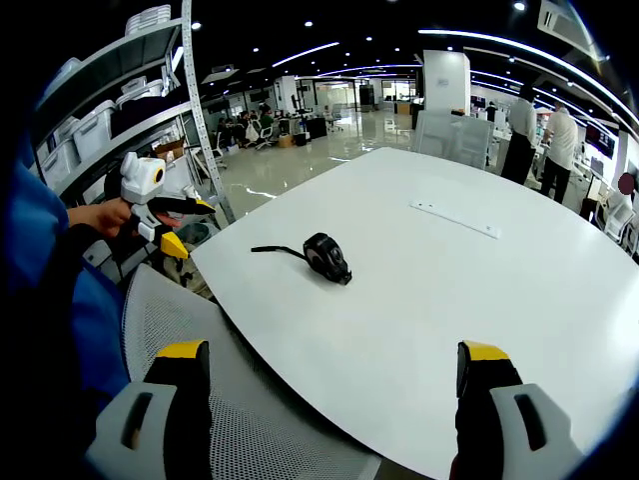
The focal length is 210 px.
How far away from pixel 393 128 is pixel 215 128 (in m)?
5.076

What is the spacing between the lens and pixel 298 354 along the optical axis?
317 millimetres

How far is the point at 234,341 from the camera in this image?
35.2cm

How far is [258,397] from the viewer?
24.1cm

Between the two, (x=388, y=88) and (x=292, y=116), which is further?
(x=388, y=88)

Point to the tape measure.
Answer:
(328, 256)

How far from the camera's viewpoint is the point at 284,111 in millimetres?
4728

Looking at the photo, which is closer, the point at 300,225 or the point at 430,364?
the point at 430,364

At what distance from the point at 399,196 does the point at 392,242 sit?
0.808 ft

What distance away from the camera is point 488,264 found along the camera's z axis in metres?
0.397

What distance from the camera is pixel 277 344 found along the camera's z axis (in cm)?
33.3

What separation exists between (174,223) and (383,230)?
479 millimetres

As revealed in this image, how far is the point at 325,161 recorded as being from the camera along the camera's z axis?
3359 mm

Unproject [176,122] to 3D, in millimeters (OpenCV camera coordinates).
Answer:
(-1119, -907, 1070)

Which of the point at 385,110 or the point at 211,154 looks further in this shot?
the point at 385,110

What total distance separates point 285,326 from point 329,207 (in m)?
0.411

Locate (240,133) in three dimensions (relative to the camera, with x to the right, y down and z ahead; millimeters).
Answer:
(-2371, -3027, 4832)

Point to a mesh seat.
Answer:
(251, 419)

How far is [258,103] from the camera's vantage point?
5.120m
